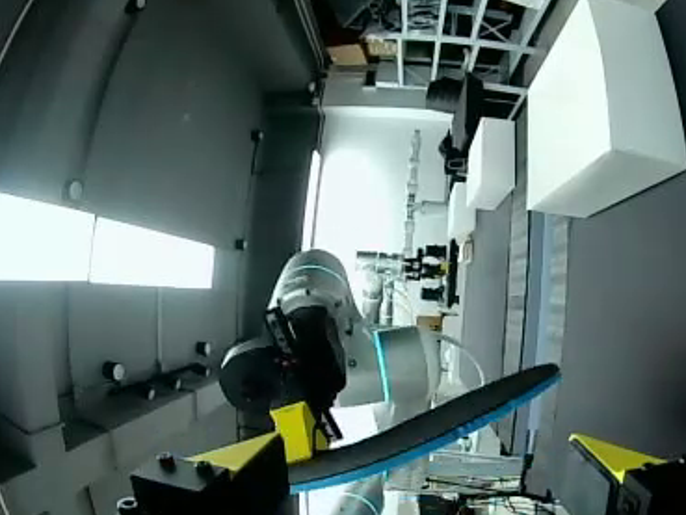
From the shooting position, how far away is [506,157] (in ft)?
4.750

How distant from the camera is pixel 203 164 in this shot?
3928 millimetres

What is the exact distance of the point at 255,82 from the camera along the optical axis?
15.480ft

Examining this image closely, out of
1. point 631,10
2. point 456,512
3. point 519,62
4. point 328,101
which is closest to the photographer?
point 631,10

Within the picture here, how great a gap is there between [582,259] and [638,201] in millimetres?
254

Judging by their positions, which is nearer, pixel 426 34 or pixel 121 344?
pixel 121 344

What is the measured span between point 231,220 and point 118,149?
2.135 m

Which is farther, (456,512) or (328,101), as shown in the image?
(328,101)

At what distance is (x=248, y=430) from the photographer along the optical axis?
4.660 m

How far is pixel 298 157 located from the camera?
5.113 meters

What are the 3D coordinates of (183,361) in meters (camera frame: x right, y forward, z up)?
(-1.686, 3.691, -1.001)

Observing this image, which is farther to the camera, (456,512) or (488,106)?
(488,106)

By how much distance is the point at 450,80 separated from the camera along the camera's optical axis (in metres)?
4.241

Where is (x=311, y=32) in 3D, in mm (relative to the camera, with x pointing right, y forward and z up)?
(-532, 4340, 2816)

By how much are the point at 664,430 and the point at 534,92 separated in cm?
71.1

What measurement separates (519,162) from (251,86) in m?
4.227

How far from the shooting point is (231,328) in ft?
15.660

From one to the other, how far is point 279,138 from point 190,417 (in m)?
3.684

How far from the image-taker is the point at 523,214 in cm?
127.7

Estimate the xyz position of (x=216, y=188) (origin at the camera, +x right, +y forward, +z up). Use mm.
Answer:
(-1456, 4252, 790)

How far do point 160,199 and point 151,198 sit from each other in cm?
14.8

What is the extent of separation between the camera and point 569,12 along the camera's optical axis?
2364 millimetres

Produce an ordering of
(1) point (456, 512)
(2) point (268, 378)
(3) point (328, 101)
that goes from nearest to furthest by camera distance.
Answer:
(2) point (268, 378)
(1) point (456, 512)
(3) point (328, 101)
